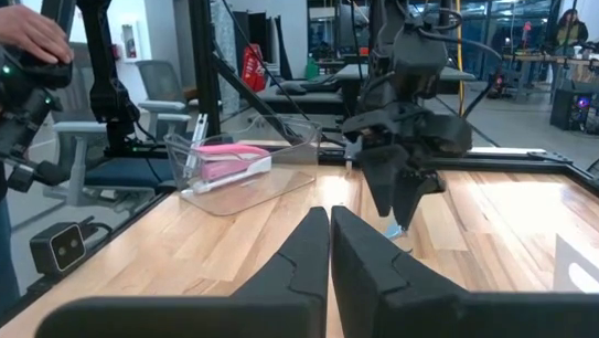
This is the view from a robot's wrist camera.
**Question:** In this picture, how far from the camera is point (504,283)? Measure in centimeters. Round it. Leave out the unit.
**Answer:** 39

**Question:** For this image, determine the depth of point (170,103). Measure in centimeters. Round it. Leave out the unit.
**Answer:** 202

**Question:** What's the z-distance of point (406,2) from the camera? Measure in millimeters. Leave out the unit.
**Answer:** 524

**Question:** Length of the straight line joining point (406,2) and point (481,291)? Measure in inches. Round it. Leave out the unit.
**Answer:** 16

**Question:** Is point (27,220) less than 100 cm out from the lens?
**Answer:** no

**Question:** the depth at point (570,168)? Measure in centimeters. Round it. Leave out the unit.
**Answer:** 69

